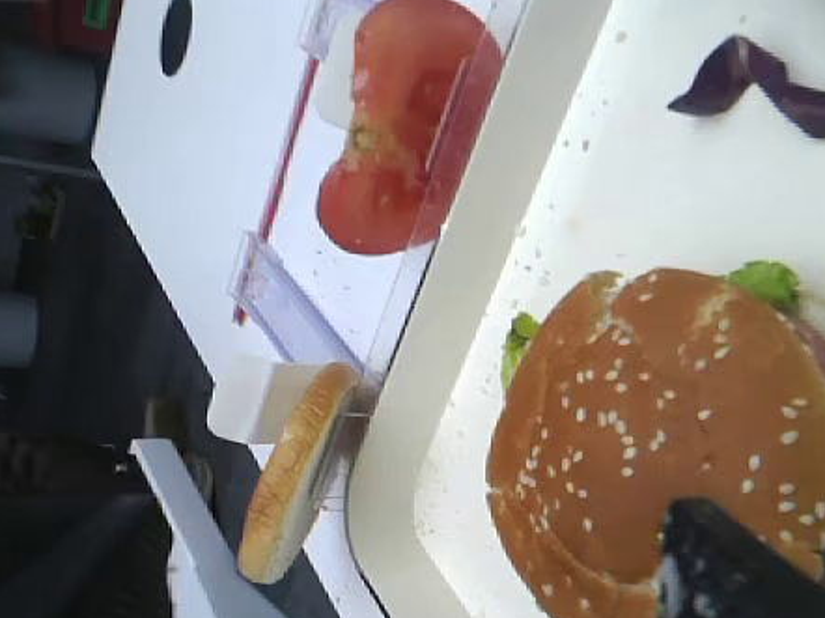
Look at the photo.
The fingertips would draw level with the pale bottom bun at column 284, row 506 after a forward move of 16.3 cm.
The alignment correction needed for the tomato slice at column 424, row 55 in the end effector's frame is 0.4 cm to the right and 4.4 cm up.
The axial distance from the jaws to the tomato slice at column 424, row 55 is 20.7 cm.
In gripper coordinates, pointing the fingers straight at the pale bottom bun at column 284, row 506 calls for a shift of 4.3 cm to the left and 9.9 cm down.
